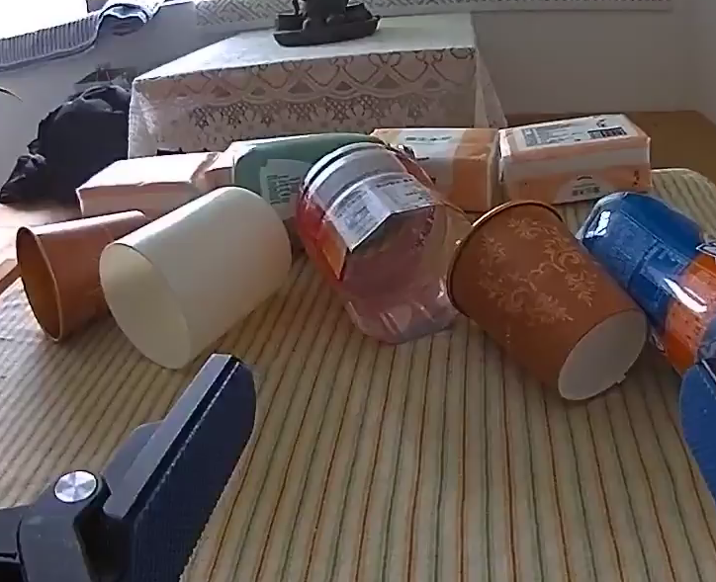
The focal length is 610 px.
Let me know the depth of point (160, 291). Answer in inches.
Close to 11.7in.
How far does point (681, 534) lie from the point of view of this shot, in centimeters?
The camera is 19.5cm from point (681, 534).
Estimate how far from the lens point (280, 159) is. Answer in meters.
Its depth is about 0.397m.
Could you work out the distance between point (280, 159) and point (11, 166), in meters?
Roughly 2.242m.
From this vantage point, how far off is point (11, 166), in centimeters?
Depth: 214.1cm.
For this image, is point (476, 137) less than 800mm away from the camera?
Yes.
